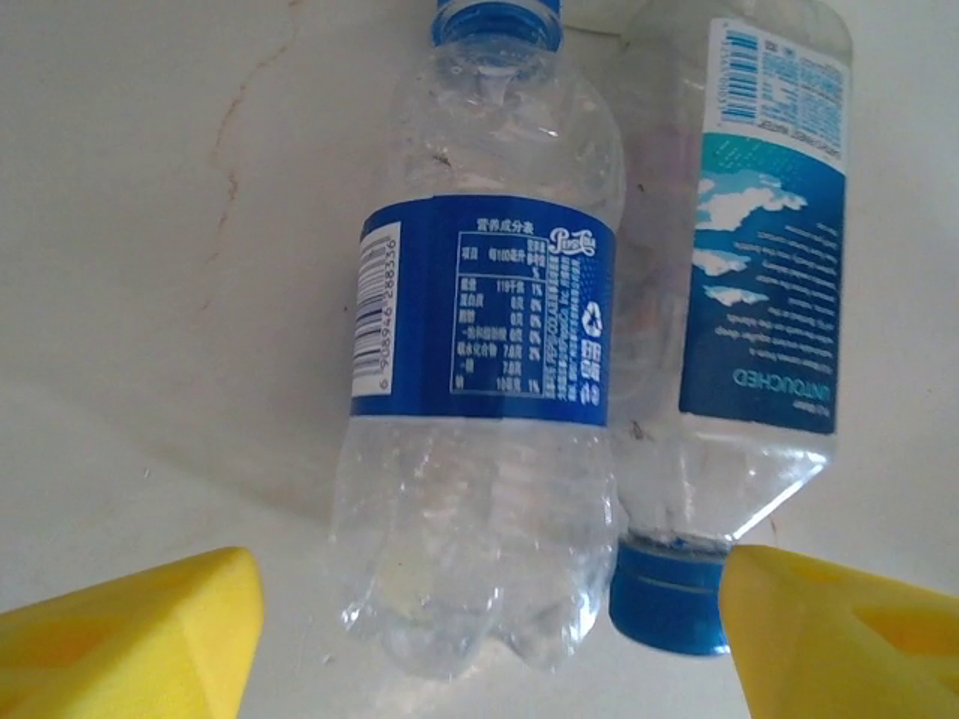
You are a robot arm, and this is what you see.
Say the depth of the blue-labelled bottle @ [474, 532]. Report lengths in inches. Answer in JSON.
Answer:
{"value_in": 4.2}
real length of the dark blue label @ [760, 363] (inches)? Answer in JSON.
Answer:
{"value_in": 2.4}
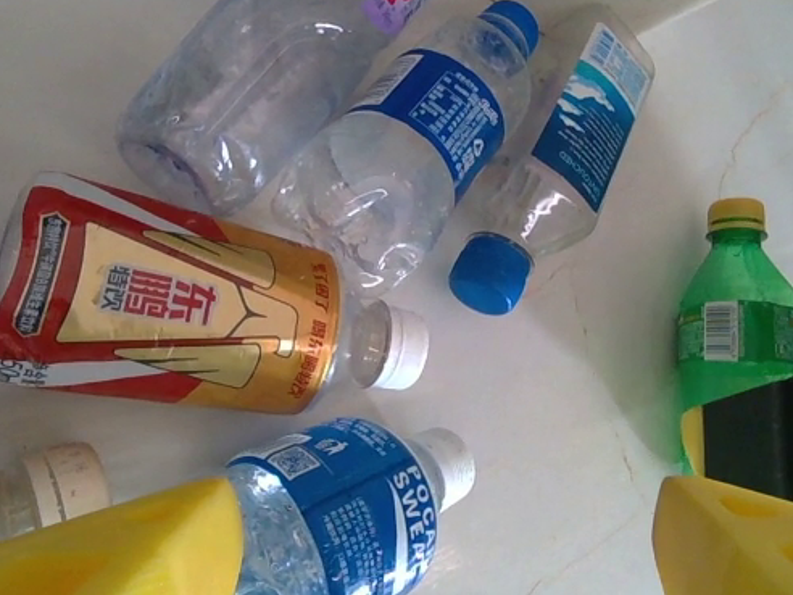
Say the depth of the blue-labelled bottle @ [373, 191]. Report lengths in inches. Answer in JSON.
Answer:
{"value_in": 8.5}
